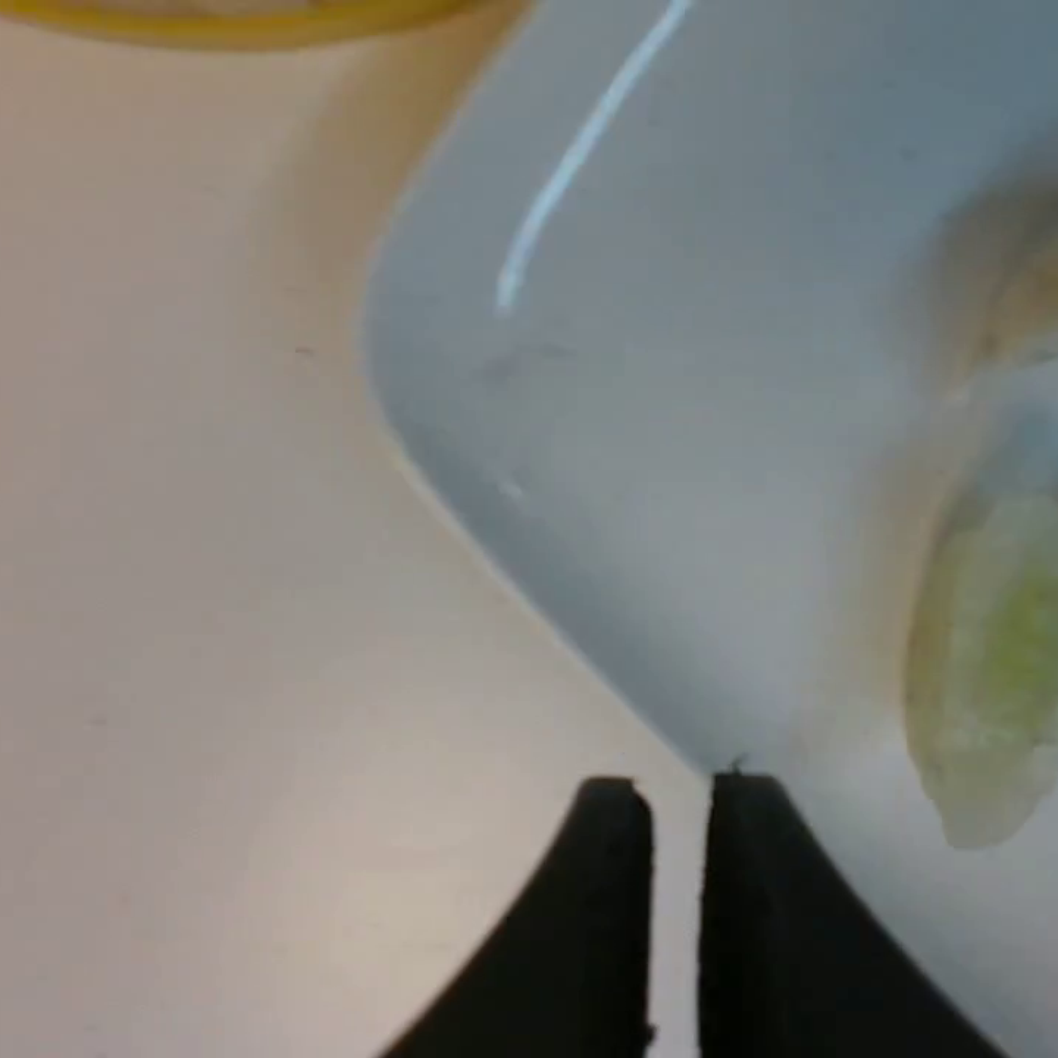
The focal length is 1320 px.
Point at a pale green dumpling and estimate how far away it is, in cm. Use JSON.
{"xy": [1010, 607], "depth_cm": 23.5}
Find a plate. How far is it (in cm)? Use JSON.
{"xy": [736, 181], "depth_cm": 23.2}
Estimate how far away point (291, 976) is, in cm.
25.8
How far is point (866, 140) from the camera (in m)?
0.232
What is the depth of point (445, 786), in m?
0.252
